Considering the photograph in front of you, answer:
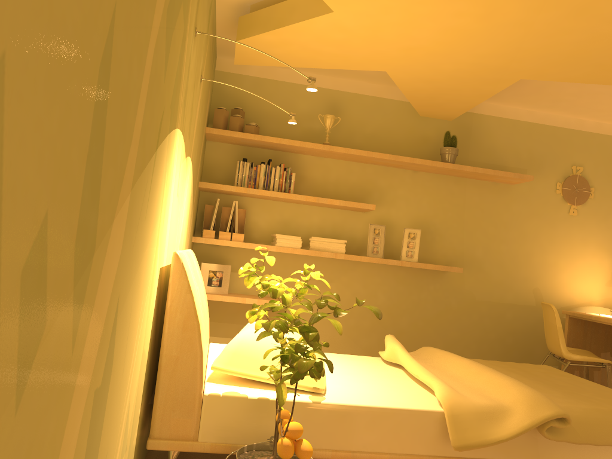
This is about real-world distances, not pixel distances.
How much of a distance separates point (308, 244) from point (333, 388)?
2071 mm

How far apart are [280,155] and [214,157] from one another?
52 centimetres

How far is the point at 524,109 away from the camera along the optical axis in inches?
180

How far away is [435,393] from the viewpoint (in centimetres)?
221

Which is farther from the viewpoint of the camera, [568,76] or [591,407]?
[568,76]

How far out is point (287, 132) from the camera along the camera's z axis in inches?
167

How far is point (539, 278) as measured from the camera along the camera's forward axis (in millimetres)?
4560

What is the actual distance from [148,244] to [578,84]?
11.7ft

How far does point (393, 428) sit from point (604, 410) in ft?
3.06

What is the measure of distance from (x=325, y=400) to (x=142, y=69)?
1.43 meters

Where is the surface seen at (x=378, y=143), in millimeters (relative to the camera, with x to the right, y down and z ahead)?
(593, -711, 4364)

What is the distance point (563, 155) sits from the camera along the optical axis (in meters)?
4.63

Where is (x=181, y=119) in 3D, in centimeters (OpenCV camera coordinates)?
(-48, -43, 204)

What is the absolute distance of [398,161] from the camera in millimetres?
4085

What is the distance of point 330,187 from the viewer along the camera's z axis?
4291 mm

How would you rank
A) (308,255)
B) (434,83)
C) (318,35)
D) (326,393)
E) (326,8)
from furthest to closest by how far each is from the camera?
(308,255)
(434,83)
(318,35)
(326,8)
(326,393)

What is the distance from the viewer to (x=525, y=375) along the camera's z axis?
2.87 m

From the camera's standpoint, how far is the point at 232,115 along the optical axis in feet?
13.3

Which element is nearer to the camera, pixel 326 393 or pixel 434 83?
pixel 326 393

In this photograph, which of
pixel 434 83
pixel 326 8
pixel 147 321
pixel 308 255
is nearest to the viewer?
pixel 147 321

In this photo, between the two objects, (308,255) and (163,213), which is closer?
(163,213)

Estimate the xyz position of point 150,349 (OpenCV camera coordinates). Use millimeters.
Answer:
(-574, 444, 1962)

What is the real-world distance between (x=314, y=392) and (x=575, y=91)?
10.6ft
